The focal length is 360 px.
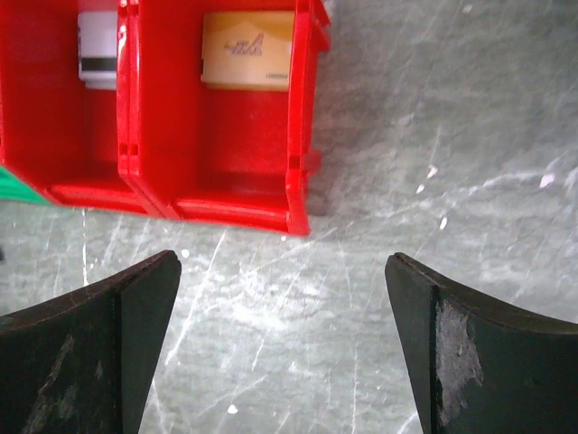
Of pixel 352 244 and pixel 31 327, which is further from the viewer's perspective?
pixel 352 244

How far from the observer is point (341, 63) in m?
0.27

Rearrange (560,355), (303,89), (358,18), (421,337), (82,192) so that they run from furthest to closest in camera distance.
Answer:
(82,192) > (358,18) > (303,89) > (421,337) > (560,355)

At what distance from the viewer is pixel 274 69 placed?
0.28 meters

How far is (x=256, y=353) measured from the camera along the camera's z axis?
0.33 metres

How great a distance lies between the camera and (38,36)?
284 mm

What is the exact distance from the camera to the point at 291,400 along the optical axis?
327 mm

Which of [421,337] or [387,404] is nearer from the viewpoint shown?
[421,337]

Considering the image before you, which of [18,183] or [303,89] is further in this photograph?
[18,183]

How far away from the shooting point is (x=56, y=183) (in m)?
0.31

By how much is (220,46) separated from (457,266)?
10.08 inches

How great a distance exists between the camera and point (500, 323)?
0.236 ft

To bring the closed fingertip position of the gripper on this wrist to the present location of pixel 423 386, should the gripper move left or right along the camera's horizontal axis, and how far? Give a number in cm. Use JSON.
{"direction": "right", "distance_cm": 4.2}

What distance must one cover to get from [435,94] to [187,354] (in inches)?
12.68

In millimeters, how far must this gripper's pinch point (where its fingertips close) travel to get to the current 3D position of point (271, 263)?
166

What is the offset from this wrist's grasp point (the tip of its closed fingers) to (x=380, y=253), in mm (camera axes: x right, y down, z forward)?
(72, 15, 138)

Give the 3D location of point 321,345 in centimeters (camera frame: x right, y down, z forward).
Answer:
(2.2, 11.6, 31.2)

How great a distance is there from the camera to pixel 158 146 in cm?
25.6

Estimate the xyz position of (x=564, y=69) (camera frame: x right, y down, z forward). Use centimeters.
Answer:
(18.2, -9.9, 23.9)

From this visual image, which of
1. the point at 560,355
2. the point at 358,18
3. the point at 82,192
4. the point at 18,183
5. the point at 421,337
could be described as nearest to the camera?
the point at 560,355

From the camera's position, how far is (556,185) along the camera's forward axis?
25.0 centimetres

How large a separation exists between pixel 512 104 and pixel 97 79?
341 millimetres

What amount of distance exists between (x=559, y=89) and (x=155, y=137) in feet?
0.93

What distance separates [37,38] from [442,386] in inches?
14.31

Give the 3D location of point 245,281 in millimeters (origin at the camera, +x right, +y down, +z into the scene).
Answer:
(-46, 61, 322)

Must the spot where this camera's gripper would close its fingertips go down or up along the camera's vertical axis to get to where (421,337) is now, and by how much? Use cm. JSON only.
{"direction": "down", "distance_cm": 2.1}

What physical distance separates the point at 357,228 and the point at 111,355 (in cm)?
22.1
